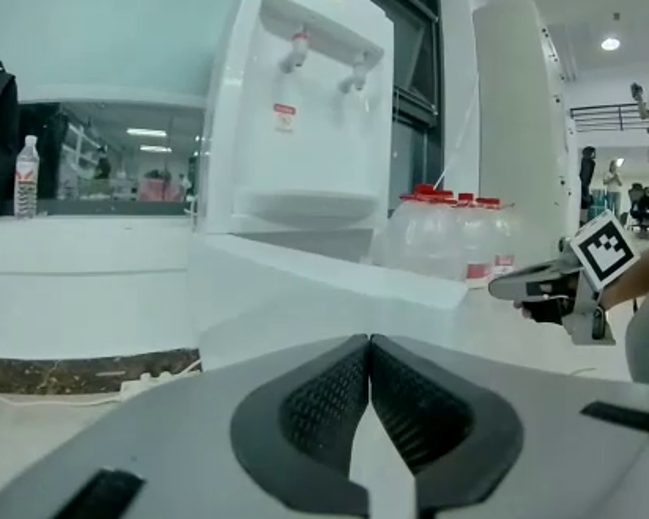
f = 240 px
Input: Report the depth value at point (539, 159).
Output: 80.8 centimetres.
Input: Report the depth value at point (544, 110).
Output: 72.0 centimetres.
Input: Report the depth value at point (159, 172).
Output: 77.6 centimetres.
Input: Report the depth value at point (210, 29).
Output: 64.6 centimetres.
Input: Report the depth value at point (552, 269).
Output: 23.1 centimetres.
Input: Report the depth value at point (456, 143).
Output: 119.5 centimetres.
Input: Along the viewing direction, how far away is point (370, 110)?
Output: 37.4 centimetres.
